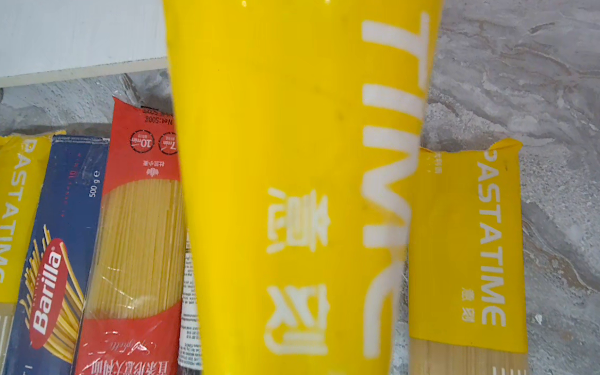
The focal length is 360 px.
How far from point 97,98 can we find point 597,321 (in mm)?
497

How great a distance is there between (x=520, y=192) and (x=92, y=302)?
362 millimetres

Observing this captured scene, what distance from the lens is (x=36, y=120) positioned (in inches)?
15.14

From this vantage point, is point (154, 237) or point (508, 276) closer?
point (508, 276)

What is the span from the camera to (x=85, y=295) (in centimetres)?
30.1

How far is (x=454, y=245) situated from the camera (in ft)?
0.940

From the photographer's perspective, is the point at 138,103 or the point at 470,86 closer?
the point at 470,86

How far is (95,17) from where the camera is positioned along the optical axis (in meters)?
0.322

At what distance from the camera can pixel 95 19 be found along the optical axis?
0.321 metres

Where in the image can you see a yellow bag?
(301, 129)

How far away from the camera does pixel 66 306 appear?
298mm

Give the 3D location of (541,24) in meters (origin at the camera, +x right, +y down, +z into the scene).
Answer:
(0.226, -0.144, 0.335)

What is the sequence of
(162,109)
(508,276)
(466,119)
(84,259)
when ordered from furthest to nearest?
(162,109)
(466,119)
(84,259)
(508,276)

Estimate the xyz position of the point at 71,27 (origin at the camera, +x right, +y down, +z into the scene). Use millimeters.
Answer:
(-218, -143, 323)

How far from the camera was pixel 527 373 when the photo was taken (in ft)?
0.892

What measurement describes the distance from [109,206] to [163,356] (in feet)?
0.418

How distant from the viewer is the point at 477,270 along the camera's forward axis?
0.280m

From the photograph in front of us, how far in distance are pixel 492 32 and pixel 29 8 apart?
17.82 inches
